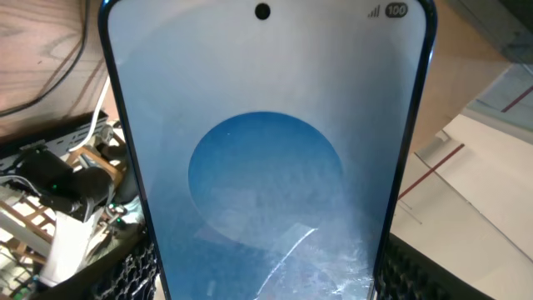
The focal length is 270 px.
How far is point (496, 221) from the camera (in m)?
2.155
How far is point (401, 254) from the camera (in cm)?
7.6
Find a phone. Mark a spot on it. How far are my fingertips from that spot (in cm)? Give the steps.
Where the fingertips would meet: pixel (265, 246), depth ≈ 9.5 cm
Phone: pixel (267, 87), depth ≈ 6.8 cm
Ahead = object depth - fingertip depth = 6.8 - 9.5 = -2.7 cm
Right of the fingertips ≈ 0.1 cm
Down from the fingertips ≈ -5.0 cm
Straight-line distance = √(ahead² + right² + down²) = √((-2.7)² + 0.1² + (-5.0)²) = 5.7 cm
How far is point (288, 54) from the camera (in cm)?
6.5
